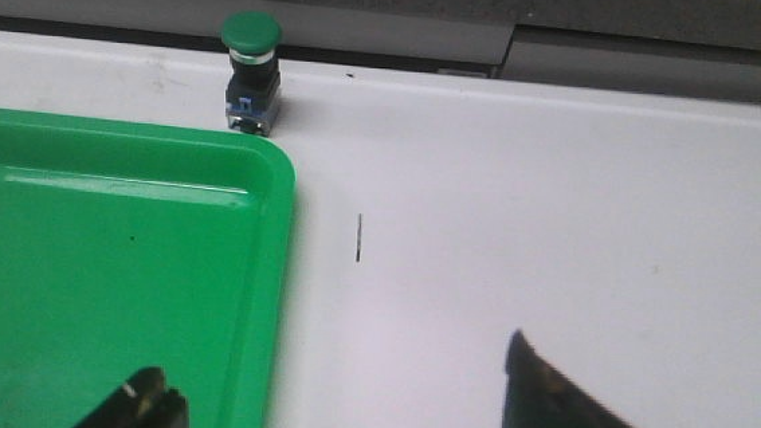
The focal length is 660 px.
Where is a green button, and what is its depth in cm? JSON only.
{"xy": [248, 31], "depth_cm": 41.7}
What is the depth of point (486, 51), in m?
0.51
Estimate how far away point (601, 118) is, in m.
0.50
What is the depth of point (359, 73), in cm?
51.1
